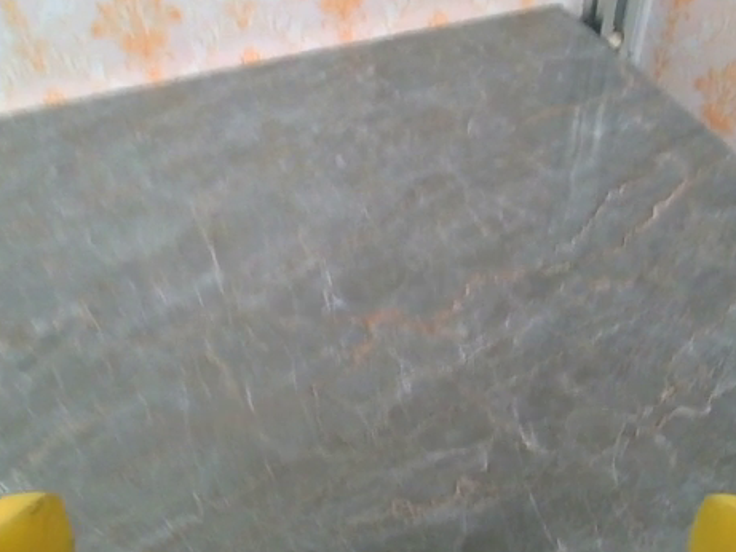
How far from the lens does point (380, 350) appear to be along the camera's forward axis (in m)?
0.254

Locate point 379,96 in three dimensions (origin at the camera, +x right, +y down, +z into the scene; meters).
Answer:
(0.007, -0.113, 0.397)

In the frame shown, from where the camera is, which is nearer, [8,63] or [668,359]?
[668,359]

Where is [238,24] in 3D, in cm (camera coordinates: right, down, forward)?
(-9.1, -17.7, 44.4)

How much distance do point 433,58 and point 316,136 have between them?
0.373 ft

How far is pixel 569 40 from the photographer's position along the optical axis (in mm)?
426

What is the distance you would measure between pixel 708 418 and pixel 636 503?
4.5 cm

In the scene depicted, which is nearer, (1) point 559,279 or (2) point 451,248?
(1) point 559,279

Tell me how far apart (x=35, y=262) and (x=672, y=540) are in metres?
0.304

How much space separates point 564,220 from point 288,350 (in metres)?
0.145

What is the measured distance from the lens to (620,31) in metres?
0.473

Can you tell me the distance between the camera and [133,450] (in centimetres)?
23.2

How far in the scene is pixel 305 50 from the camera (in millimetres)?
464

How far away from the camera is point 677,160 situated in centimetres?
32.2

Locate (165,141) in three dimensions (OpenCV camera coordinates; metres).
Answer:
(-0.124, -0.082, 0.385)

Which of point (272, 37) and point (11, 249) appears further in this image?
point (272, 37)

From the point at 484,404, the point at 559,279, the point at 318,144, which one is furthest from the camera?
the point at 318,144

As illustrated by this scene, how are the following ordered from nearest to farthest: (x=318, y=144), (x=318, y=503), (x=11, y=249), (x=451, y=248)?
1. (x=318, y=503)
2. (x=451, y=248)
3. (x=11, y=249)
4. (x=318, y=144)

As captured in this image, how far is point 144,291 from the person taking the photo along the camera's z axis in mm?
292

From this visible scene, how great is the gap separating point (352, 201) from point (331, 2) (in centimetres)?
20.2

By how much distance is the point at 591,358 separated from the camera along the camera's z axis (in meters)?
0.241

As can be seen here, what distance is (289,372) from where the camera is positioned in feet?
0.821

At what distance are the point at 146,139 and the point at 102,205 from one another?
65 millimetres
